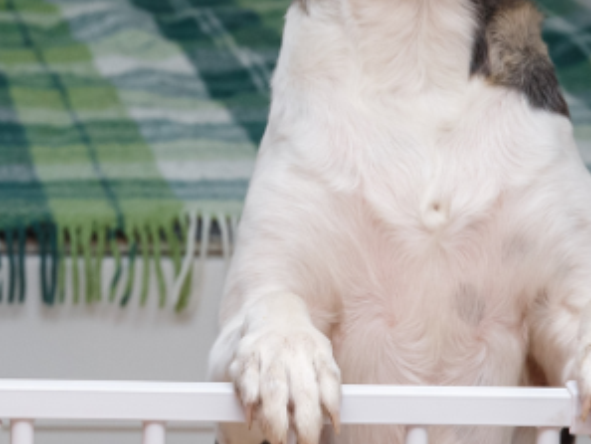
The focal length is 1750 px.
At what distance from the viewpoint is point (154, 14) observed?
11.9 feet

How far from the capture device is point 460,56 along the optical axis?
1.65 m

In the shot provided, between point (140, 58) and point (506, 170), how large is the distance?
1702 mm

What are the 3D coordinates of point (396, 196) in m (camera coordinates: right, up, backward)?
(0.09, 0.02, -1.61)

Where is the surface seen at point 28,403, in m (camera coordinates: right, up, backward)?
(-0.18, -0.12, -1.17)

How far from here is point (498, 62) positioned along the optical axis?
1658 millimetres

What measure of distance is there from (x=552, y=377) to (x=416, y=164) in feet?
0.80

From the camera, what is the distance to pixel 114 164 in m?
2.55

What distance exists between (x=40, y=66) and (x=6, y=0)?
1.81 ft

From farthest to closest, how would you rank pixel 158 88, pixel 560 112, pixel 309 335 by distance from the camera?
pixel 158 88 → pixel 560 112 → pixel 309 335

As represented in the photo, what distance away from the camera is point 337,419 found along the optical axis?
4.21 feet

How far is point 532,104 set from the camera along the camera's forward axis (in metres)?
1.65

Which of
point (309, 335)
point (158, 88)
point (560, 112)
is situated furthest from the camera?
point (158, 88)

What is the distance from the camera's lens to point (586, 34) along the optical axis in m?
3.41

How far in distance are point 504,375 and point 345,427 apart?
0.16 metres

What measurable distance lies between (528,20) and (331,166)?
26cm

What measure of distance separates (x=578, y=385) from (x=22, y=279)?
1.11 meters

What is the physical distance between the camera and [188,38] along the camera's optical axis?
3.41 metres

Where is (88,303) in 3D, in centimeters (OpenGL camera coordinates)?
(-27, -11, -229)

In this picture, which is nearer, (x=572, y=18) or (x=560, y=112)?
(x=560, y=112)

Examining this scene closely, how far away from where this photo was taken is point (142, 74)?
10.2ft

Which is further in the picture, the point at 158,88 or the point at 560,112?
the point at 158,88
